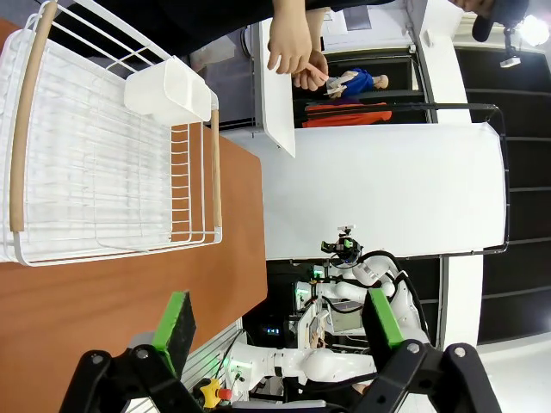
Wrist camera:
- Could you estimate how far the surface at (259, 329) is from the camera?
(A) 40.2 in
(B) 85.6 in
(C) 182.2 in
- (B)
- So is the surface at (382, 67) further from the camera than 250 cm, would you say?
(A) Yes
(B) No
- (A)
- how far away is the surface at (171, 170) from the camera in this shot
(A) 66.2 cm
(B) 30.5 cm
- (A)
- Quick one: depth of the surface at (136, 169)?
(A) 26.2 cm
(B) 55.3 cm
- (B)
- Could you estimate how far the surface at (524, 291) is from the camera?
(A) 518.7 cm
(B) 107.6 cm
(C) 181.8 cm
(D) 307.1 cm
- (D)
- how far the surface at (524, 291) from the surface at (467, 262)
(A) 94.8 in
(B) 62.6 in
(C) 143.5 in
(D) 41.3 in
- (D)
